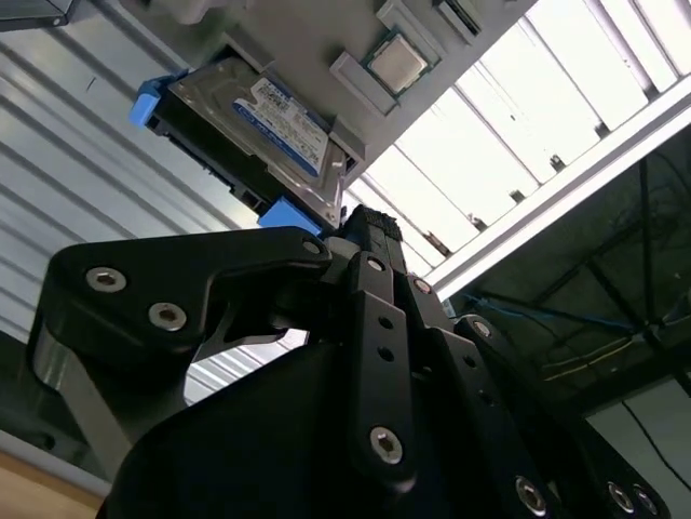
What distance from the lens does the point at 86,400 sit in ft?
0.226

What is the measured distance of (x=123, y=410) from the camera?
0.066m

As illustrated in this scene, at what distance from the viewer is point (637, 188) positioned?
1201 mm

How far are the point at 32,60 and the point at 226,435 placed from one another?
0.390 metres

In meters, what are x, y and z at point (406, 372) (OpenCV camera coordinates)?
(0.012, 0.022, 0.081)

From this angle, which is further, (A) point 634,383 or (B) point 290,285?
(A) point 634,383

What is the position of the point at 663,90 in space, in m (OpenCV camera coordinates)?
(0.241, -0.126, 0.319)

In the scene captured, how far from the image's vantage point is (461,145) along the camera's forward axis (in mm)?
349

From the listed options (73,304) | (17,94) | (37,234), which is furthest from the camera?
(37,234)

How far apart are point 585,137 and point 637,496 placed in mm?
328

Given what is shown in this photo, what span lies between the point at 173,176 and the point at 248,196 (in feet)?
0.648

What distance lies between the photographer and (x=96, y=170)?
37.4 cm

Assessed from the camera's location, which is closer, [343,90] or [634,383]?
[343,90]

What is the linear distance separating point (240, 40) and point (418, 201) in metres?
0.189

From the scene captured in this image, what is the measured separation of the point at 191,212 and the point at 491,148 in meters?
0.268

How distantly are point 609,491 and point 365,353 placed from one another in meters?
0.050

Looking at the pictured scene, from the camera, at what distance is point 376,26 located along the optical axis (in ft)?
0.977

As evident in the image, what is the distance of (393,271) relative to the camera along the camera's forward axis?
0.130 meters

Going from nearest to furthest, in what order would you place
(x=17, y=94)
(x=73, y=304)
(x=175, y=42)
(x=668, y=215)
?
1. (x=73, y=304)
2. (x=175, y=42)
3. (x=17, y=94)
4. (x=668, y=215)

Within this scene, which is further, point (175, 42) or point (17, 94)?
point (17, 94)

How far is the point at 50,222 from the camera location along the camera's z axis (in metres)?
0.404

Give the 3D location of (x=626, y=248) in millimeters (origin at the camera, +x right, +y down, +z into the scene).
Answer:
(863, -29, 1293)

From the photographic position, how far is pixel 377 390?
7.2 centimetres
